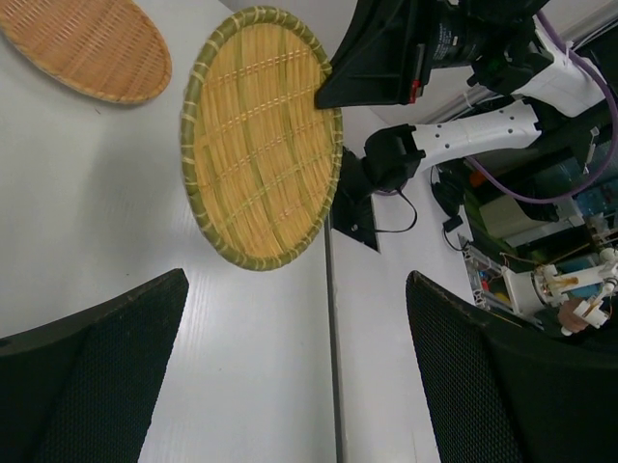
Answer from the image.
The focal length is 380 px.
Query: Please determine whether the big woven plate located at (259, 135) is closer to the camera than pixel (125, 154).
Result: Yes
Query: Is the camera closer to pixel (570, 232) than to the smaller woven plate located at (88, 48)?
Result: No
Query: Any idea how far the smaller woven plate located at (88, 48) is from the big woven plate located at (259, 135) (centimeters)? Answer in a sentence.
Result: From the smaller woven plate located at (88, 48) to the big woven plate located at (259, 135) it is 28.2cm.
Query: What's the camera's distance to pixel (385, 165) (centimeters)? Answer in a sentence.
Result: Looking through the camera, pixel (385, 165) is about 57.5cm away.
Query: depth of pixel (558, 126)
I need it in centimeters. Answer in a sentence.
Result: In this image, the depth of pixel (558, 126) is roughly 55.2cm.
